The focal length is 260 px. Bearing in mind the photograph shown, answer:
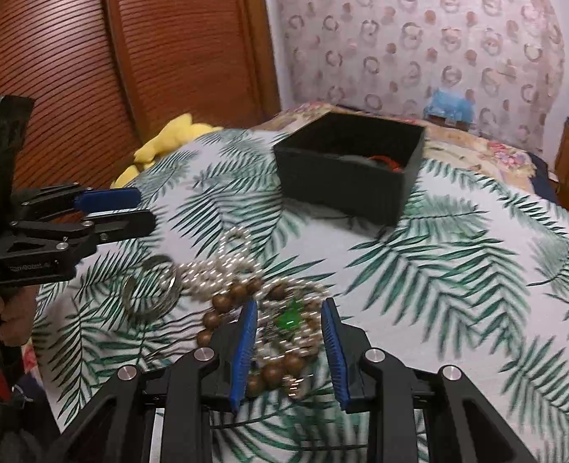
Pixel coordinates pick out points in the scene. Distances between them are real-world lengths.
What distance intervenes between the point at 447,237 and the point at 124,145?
1055 millimetres

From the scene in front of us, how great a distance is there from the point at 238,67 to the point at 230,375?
1.403m

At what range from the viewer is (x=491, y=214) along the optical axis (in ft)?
0.682

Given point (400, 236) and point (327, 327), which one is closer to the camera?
point (327, 327)

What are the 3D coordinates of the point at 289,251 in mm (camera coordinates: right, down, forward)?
(5, 17, 215)

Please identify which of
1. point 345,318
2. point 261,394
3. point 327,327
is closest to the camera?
point 327,327

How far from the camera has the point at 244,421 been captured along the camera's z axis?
11.8 centimetres

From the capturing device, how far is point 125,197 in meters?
0.190

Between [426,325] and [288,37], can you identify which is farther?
[288,37]

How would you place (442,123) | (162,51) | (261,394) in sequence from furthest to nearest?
(442,123) → (162,51) → (261,394)

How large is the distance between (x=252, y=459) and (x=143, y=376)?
0.301ft

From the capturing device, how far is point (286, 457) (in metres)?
0.099

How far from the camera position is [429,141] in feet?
3.305

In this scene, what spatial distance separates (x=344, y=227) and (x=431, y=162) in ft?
0.605

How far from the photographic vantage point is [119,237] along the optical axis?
139 mm

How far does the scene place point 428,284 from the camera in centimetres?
16.8

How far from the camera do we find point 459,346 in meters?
0.127

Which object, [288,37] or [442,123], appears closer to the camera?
[442,123]

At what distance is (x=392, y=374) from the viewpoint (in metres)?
0.064

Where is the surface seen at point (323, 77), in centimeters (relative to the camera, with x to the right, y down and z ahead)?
(33.0, -134.0, 193.7)

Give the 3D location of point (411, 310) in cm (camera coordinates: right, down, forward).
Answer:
(8.7, 5.3, 15.6)

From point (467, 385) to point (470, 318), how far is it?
0.370 ft

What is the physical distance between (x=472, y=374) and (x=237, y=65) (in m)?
1.420
